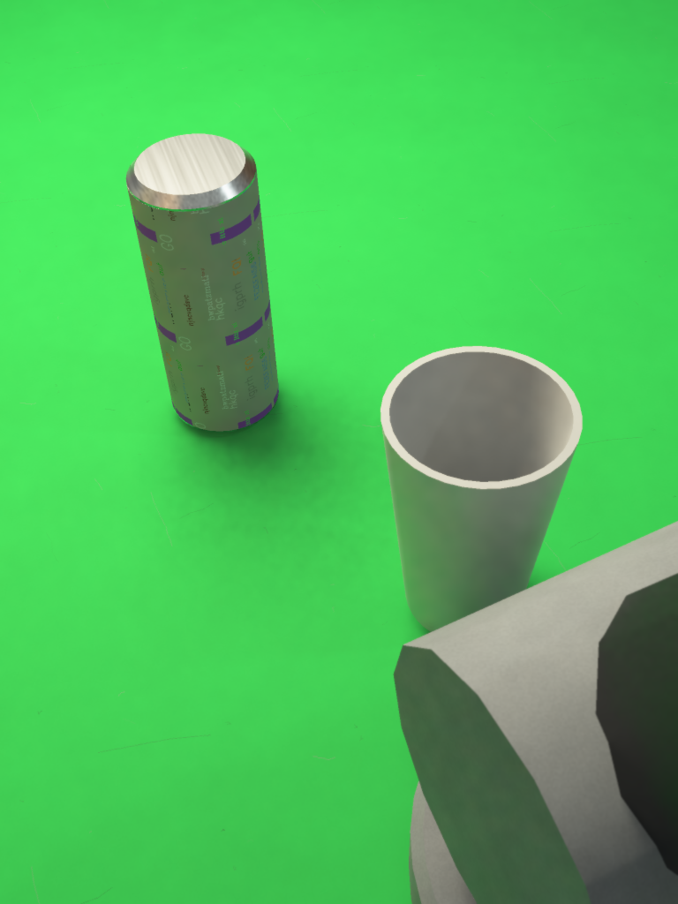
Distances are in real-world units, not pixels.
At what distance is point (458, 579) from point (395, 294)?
0.232m

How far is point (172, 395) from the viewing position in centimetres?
49.9

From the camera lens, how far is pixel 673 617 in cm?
21.0

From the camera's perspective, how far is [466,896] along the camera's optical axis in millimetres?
320

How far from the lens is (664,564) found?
268mm

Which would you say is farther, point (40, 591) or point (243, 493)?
point (243, 493)

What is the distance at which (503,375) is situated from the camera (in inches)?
15.14

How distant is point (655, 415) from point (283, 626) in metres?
0.211

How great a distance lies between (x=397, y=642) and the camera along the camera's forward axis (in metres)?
0.422

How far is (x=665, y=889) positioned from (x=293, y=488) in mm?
282

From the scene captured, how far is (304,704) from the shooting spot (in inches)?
15.93

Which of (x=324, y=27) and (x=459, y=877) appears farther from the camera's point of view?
(x=324, y=27)

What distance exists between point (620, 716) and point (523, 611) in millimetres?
47

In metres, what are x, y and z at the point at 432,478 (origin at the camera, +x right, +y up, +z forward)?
(0.030, -0.009, 0.340)

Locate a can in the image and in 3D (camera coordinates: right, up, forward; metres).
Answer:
(207, 278), at (-0.055, 0.072, 0.432)

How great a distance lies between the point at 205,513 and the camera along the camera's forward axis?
1.545ft

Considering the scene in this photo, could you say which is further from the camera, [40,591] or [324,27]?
[324,27]

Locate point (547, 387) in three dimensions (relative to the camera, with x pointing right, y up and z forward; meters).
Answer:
(0.075, 0.023, 0.374)
